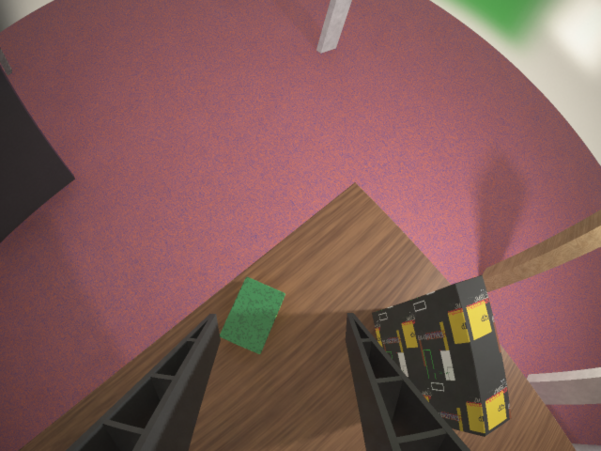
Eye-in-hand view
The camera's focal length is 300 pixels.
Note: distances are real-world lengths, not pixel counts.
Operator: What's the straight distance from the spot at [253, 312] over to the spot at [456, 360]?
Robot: 24.6 cm
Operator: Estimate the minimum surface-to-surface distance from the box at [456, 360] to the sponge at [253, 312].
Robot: 13.6 cm
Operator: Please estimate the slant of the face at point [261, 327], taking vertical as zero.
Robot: 90 degrees
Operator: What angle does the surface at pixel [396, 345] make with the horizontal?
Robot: 90 degrees
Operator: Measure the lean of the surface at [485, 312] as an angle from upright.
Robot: 90 degrees
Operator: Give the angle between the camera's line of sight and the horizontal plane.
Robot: 64 degrees
